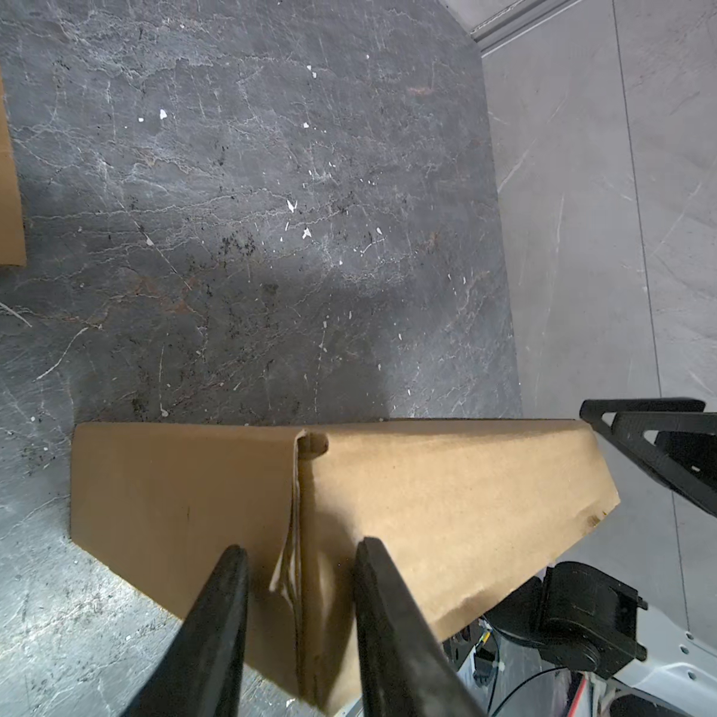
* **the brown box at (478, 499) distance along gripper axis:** 4.0 centimeters
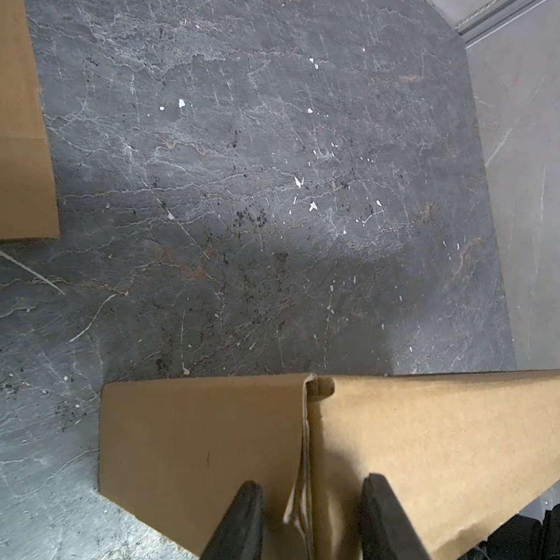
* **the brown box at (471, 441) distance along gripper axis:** 3.7 centimeters
